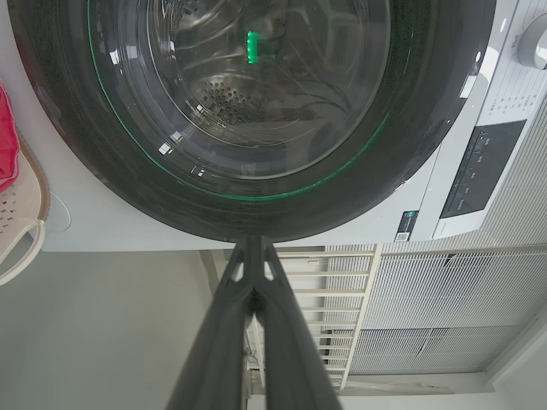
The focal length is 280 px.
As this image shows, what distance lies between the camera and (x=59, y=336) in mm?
546

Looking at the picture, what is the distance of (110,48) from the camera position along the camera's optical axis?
0.276 m

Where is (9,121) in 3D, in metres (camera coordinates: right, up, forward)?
(-0.301, 0.096, 0.285)

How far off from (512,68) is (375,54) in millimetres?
162

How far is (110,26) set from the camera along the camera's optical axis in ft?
0.874

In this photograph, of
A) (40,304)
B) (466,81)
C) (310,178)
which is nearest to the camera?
(466,81)

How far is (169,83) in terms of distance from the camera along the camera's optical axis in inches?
13.45

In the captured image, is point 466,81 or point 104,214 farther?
point 104,214

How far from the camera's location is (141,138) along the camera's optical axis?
12.97 inches

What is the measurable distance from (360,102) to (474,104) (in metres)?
0.140

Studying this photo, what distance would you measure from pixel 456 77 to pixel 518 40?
4.23 inches

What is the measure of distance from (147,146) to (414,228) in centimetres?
41.8

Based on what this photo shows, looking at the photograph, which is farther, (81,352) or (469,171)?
(81,352)

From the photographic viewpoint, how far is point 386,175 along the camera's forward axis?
1.150ft

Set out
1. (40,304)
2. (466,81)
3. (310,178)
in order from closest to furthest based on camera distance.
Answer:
1. (466,81)
2. (310,178)
3. (40,304)

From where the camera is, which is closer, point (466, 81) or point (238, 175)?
point (466, 81)

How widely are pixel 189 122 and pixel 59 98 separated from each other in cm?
14.8

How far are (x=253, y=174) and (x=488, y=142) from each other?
313mm

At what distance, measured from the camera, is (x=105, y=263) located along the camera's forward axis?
715 mm

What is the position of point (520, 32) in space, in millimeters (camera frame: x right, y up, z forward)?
(267, 186, 298)

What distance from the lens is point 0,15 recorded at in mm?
257

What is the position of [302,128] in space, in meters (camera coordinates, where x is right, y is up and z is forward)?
(0.039, 0.101, 0.368)

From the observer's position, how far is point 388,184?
1.166 feet
